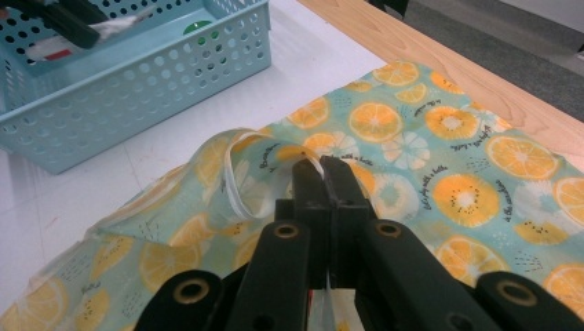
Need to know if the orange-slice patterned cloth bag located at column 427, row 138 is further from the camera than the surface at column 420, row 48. No.
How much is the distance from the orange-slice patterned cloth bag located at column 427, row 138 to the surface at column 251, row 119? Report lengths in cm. 17.6 cm.
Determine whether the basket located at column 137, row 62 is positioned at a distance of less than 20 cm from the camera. No.
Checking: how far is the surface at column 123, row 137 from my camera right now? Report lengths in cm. 31.4 cm.
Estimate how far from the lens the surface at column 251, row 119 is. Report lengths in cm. 32.1 cm.
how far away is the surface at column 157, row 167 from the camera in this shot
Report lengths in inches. 11.7 in.
